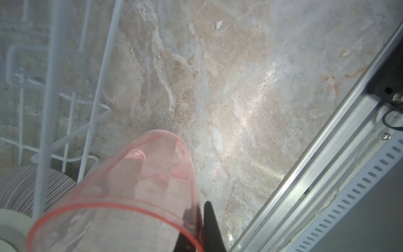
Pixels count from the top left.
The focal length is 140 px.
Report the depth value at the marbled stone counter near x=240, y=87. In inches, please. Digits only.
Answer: 6.9
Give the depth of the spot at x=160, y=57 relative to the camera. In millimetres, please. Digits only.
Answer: 165
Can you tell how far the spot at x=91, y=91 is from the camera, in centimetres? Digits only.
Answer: 17.6
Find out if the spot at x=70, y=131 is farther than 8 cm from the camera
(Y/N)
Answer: Y
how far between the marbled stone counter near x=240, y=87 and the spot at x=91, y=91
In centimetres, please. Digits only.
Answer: 18.5
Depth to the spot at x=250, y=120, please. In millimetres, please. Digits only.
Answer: 189
